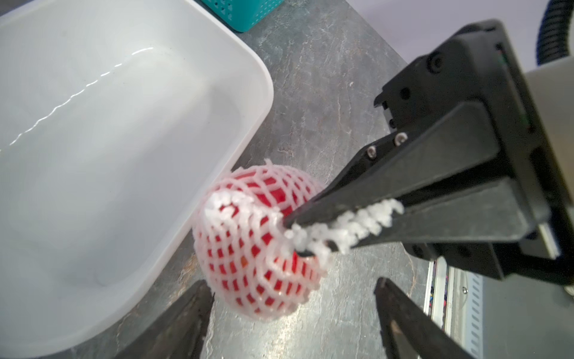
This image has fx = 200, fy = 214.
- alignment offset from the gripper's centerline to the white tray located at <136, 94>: 154 mm to the left, 66 mm up
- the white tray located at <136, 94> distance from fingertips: 228 mm
